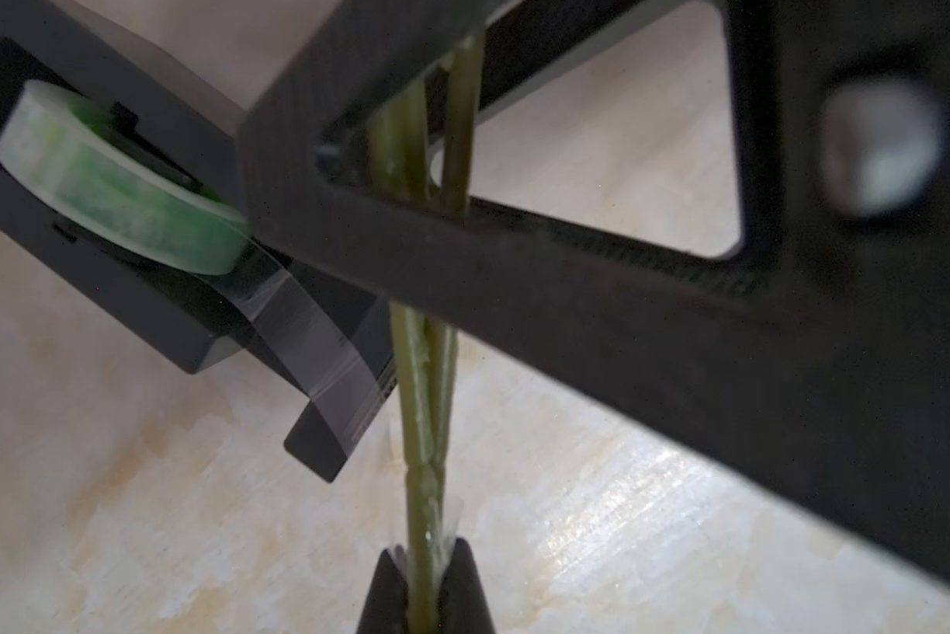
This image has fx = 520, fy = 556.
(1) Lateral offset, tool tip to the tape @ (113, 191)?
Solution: left 5.3 cm
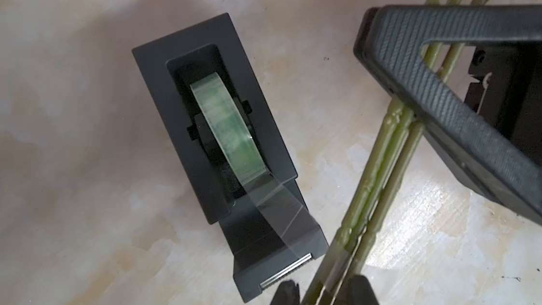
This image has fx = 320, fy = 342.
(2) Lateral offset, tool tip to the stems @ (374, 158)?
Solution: right 1.7 cm
